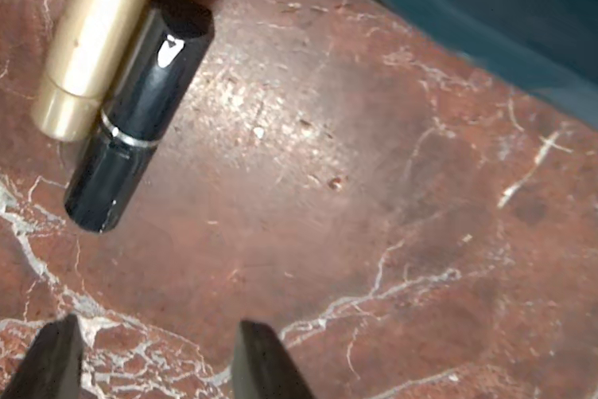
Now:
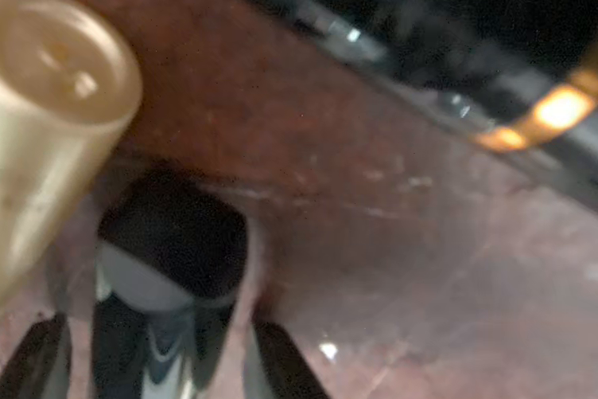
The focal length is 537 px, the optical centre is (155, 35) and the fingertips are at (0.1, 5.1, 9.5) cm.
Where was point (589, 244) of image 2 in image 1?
[380, 41]
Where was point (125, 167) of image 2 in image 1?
out of view
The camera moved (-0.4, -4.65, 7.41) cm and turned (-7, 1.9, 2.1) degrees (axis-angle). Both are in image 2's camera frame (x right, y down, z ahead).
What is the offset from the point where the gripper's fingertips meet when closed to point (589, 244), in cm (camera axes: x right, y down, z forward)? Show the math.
Same point in image 1: (380, 41)
Lens distortion: small
With the camera's turn undone = (380, 41) rotated by (7, -1.9, -2.1) degrees = (360, -32)
Shift in y = -32 - 244 = -276 px
Pixels from centre = -32 - 35 = -67 px
Depth = (focal length * move down - pixels from centre * move ahead) / shift = (537 * (-4.65) - (-67) * 7.41) / (-276) = (-2497.05 - (-496.47)) / (-276) = -2000.58 / (-276) = 7.2 cm
Right of the camera ≈ 5.9 cm
Down from the camera ≈ 2.6 cm
From the fingertips = (right, down, depth) - fingertips = (5.9, 2.6, 7.2) - (0.1, 5.1, 9.5) = (5.8, -2.5, -2.3) cm
Is that point where the fingertips would close? no
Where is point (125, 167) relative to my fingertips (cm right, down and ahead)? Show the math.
Same point in image 1: out of view, so can't triangulate
Depth by eye ≈ 8.1 cm
Right of the camera = (x - centre x) * depth / focal length = (125 - 155) * 8.1 / 537 = -0.5 cm
Down from the camera = (y - centre y) * depth / focal length = (167 - 35) * 8.1 / 537 = 2.0 cm
From the fingertips = (right, down, depth) - fingertips = (-0.5, 2.0, 8.1) - (0.1, 5.1, 9.5) = (-0.6, -3.1, -1.4) cm
Is that point where the fingertips would close? no
